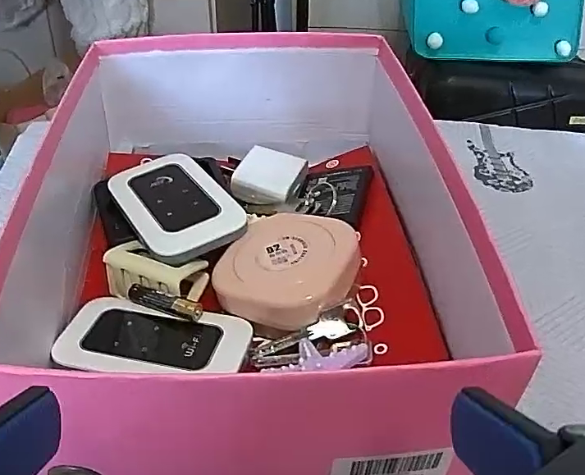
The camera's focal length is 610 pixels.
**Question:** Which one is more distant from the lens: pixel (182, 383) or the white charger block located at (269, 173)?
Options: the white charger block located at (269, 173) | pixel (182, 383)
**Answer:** the white charger block located at (269, 173)

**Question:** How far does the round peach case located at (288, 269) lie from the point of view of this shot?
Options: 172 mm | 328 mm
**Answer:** 328 mm

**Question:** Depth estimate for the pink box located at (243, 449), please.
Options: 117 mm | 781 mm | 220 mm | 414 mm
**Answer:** 220 mm

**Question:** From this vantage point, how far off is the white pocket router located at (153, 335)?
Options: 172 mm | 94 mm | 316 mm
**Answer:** 316 mm

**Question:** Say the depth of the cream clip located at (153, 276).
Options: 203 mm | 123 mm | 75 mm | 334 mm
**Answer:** 334 mm

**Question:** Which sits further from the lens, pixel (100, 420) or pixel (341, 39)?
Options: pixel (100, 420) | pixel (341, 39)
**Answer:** pixel (341, 39)

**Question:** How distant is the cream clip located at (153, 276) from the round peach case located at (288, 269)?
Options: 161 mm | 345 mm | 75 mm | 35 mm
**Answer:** 75 mm

